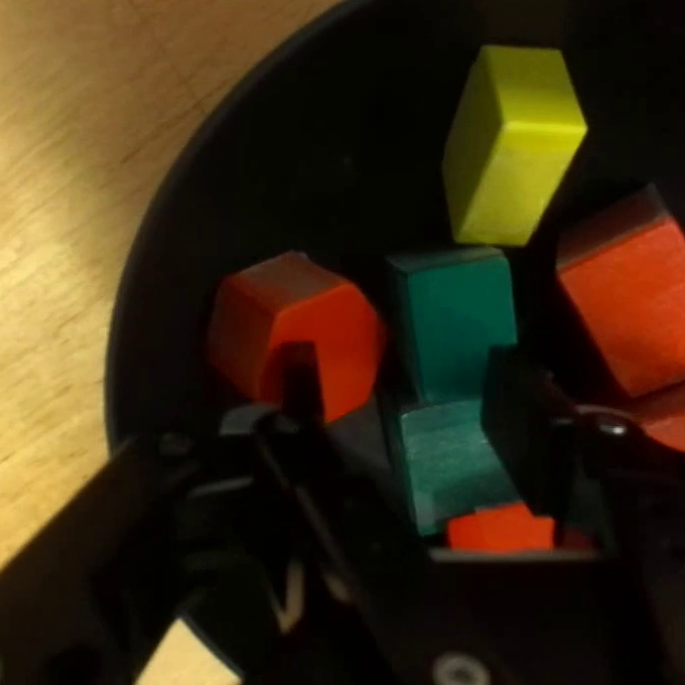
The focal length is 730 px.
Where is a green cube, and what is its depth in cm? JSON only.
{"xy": [455, 296], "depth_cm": 17.1}
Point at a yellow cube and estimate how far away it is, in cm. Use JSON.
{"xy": [516, 132], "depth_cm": 14.5}
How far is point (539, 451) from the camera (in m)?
0.14
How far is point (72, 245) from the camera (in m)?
0.20
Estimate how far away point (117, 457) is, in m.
0.12
